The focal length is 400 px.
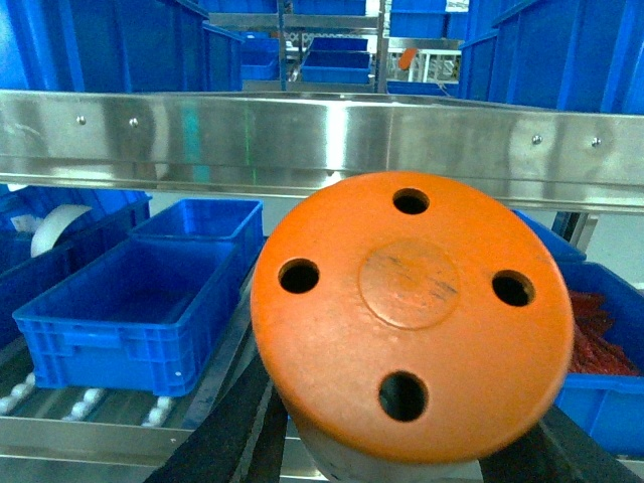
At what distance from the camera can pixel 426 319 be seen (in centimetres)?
6.3

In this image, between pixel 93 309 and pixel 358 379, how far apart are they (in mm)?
1045

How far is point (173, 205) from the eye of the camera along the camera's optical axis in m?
1.28

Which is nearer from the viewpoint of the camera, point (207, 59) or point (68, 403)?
point (68, 403)

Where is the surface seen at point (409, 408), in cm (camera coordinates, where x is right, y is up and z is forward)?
(1.3, -2.6, 6.6)

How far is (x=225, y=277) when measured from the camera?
3.228 ft

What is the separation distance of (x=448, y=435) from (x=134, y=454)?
809mm

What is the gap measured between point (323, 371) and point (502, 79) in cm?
81.9

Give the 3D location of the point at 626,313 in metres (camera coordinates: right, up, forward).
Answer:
(0.676, -0.143, 0.918)

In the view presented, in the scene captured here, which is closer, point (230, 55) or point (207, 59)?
point (207, 59)

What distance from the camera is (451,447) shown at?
6.2 cm

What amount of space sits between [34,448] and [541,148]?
3.004ft

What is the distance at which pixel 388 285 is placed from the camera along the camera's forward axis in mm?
63

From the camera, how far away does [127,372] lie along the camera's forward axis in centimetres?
74.1

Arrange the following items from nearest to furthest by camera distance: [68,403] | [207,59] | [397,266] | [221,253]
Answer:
[397,266] → [68,403] → [207,59] → [221,253]

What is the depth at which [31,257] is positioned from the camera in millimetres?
1044

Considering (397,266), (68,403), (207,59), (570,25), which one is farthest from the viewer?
(207,59)

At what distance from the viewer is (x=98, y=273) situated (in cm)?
95.2

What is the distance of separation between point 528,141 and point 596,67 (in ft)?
0.44

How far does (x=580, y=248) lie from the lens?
122.6 cm

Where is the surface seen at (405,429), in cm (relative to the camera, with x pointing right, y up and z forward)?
(1.2, -2.8, 6.2)

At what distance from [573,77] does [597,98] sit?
6.3cm

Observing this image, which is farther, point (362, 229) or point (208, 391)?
point (208, 391)
